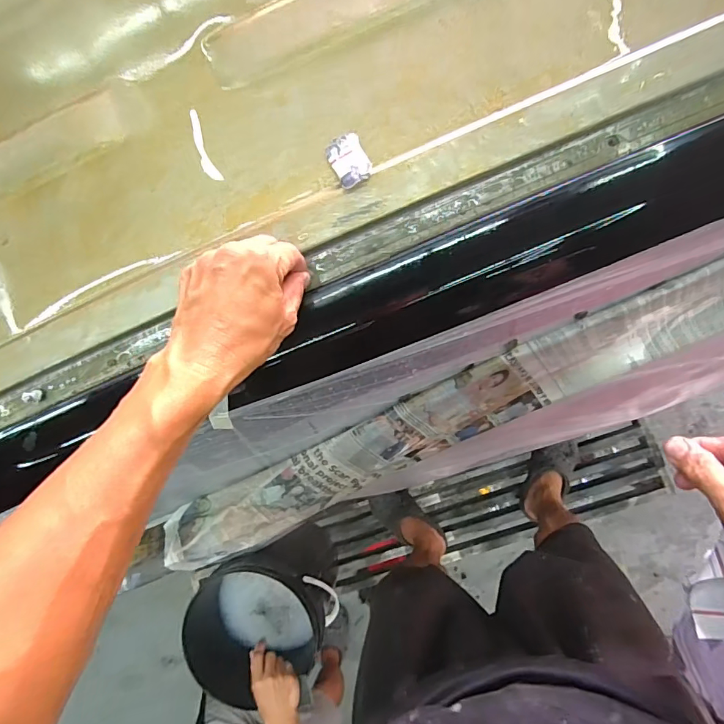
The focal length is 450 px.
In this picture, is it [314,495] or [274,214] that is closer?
[274,214]

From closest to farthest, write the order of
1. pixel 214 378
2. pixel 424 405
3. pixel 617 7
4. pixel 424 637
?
pixel 214 378, pixel 617 7, pixel 424 405, pixel 424 637

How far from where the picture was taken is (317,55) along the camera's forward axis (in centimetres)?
37.8

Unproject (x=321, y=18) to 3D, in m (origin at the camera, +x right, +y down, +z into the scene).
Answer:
(-0.034, -0.289, 0.375)

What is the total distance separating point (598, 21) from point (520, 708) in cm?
54.8

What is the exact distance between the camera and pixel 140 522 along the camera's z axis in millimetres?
261

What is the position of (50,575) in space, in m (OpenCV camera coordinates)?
(-0.150, 0.102, 0.214)

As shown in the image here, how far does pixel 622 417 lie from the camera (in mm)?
873

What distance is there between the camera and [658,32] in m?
0.362

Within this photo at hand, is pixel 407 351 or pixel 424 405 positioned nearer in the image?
pixel 407 351

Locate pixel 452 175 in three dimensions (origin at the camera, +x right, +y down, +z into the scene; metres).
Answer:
(0.076, -0.158, 0.378)

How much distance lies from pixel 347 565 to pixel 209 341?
3.954 ft

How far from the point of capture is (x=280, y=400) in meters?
0.436

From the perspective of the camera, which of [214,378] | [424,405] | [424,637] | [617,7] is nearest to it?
[214,378]

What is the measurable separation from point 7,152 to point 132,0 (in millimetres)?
177

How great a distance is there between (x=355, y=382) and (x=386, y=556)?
100.1 cm

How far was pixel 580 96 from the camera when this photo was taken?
367mm

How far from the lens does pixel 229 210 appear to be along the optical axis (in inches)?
15.69

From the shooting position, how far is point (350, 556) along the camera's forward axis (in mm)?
1292

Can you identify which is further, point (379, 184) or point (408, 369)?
point (408, 369)

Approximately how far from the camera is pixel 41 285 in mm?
415

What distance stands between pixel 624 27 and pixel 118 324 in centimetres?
50.1

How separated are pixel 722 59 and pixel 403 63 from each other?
26.1 centimetres
